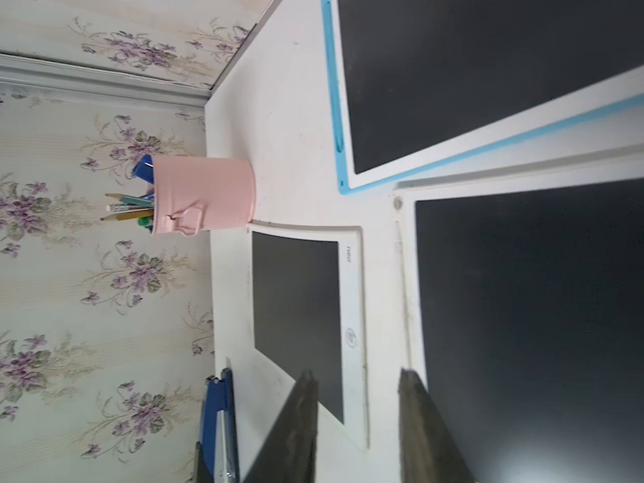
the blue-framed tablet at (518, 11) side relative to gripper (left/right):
Right
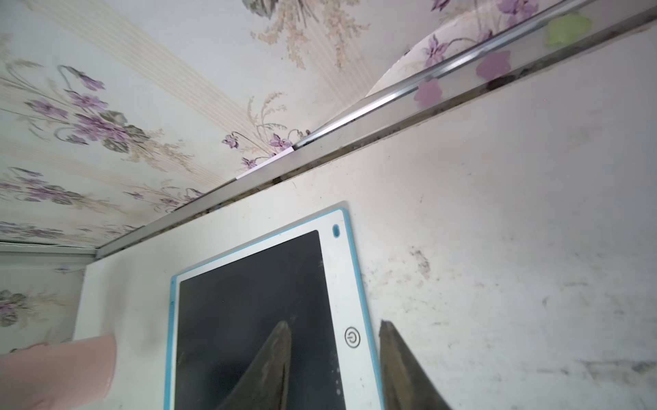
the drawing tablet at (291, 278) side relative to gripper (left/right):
Left
